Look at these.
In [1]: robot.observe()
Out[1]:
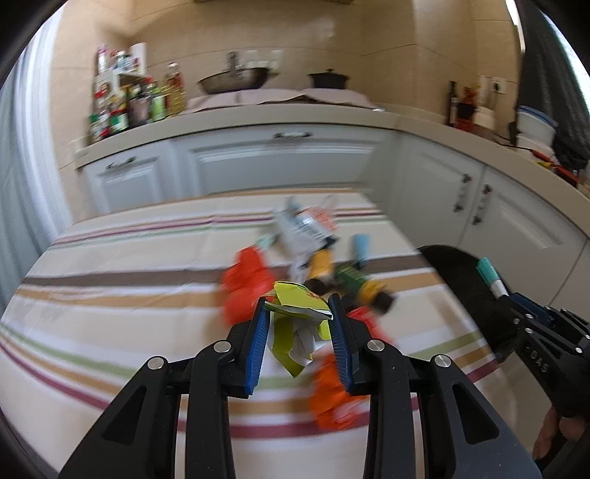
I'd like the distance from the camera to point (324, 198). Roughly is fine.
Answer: 17 inches
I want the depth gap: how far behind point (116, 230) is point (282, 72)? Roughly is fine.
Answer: 24 inches
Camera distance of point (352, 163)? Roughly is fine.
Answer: 30 inches
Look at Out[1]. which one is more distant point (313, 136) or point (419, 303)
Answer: Point (313, 136)
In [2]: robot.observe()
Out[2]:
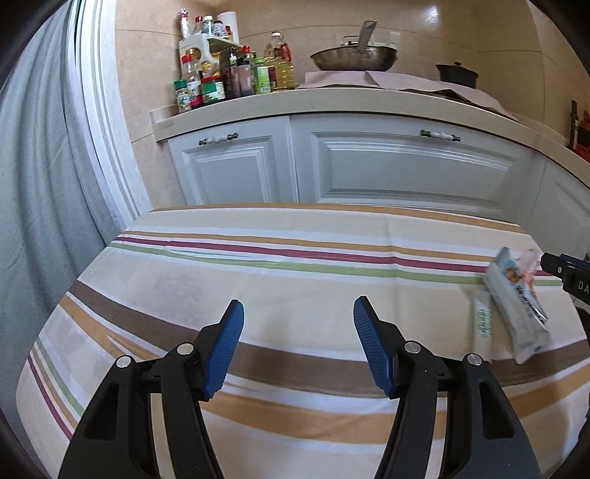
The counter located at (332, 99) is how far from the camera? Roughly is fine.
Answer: 18 inches
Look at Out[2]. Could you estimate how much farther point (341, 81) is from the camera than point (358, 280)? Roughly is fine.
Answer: 12 inches
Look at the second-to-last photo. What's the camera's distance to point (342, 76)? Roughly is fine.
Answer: 31 inches
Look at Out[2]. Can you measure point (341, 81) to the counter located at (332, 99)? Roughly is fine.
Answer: 6 inches
